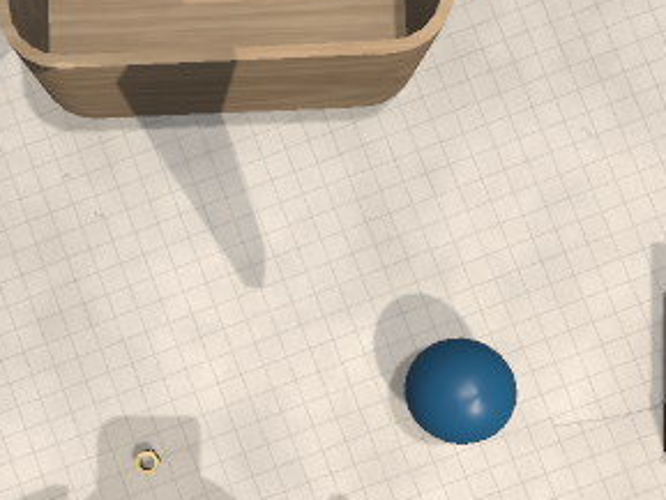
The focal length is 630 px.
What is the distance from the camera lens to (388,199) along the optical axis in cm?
29.1

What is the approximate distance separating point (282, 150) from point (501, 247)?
4.18 inches

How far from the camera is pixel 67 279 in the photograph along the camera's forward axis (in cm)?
26.6

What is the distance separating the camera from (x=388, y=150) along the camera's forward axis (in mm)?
294

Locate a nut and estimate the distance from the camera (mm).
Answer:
(141,466), 256 mm

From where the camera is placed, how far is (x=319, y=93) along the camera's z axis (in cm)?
27.4

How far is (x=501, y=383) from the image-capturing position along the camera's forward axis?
0.245 metres

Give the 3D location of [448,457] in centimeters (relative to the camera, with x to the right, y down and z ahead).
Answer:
(5.0, 9.1, 27.8)

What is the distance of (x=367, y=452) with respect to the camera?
0.273 meters

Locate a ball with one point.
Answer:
[459,390]

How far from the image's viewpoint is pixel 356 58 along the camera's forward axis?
0.805ft

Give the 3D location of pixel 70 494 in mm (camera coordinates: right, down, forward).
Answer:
(-115, 107, 252)

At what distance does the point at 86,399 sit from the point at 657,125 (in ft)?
0.922

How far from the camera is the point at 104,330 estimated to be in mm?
265
